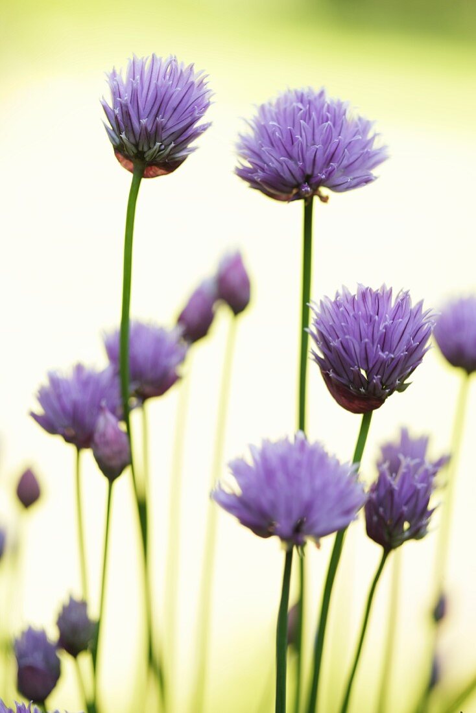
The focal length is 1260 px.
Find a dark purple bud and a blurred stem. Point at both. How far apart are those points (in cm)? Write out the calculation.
Dark purple bud: at (111, 446), depth ≈ 29.5 cm
Blurred stem: at (176, 532), depth ≈ 40.4 cm
Difference across the image ≈ 3.7 cm
Depth difference = 40.4 - 29.5 = 10.9 cm
Straight-line distance = sqrt(difference across the image^2 + depth difference^2) = sqrt(3.7^2 + 10.9^2) = 11.5 cm
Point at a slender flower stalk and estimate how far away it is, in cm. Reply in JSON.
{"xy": [80, 527], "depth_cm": 32.3}
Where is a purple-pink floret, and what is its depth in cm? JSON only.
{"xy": [307, 146], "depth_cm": 29.9}
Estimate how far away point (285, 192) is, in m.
0.305
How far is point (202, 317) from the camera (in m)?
0.363
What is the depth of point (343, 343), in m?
0.269
